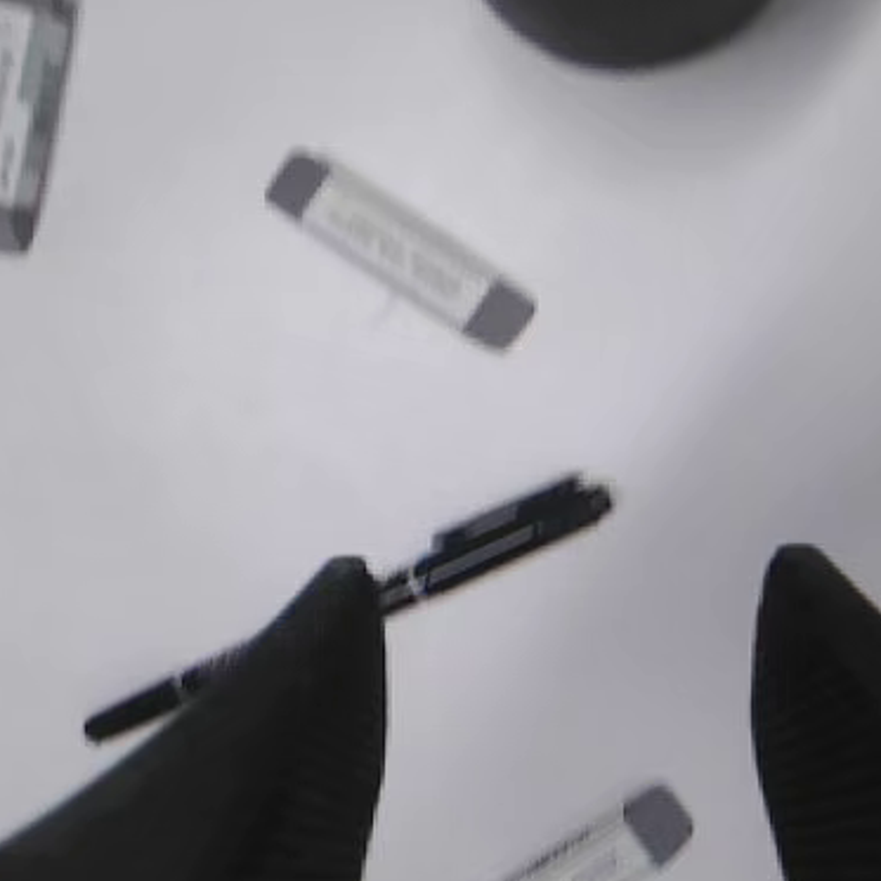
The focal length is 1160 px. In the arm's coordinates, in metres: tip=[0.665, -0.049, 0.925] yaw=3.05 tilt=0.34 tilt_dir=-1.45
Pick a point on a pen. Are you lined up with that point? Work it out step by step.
Pen: pixel (565, 508)
Where the gripper would land: (606, 450)
Offset right in the picture ≈ -0.009 m
Offset up in the picture ≈ -0.012 m
Picture right, in the arm's axes = (cos(yaw), sin(yaw)) = (cos(3.05), sin(3.05)) = (-0.996, 0.091)
Picture up, in the arm's axes = (-sin(yaw), cos(yaw)) = (-0.091, -0.996)
Move = offset right * picture right + offset up * picture up = -0.009 * (-0.996, 0.091) + (-0.012) * (-0.091, -0.996) = (0.010, 0.011) m
Target = tip + move = (0.665, -0.049) + (0.010, 0.011) = (0.675, -0.038) m
Length of the move = sqrt(0.010^2 + 0.011^2) = 0.015 m
Lined up (within 0.02 m)? 0.015 < 0.02, so yes
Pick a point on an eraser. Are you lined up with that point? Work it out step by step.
Eraser: pixel (3, 149)
Where the gripper would land: (606, 450)
Offset right in the picture ≈ -0.134 m
Offset up in the picture ≈ 0.068 m
Picture right, in the arm's axes = (cos(yaw), sin(yaw)) = (cos(3.05), sin(3.05)) = (-0.996, 0.091)
Picture up, in the arm's axes = (-sin(yaw), cos(yaw)) = (-0.091, -0.996)
Move = offset right * picture right + offset up * picture up = -0.134 * (-0.996, 0.091) + 0.068 * (-0.091, -0.996) = (0.127, -0.080) m
Target = tip + move = (0.665, -0.049) + (0.127, -0.080) = (0.792, -0.129) m
Length of the move = sqrt(0.127^2 + (-0.080)^2) = 0.150 m
Lined up (within 0.02 m)? 0.150 >= 0.02, so no
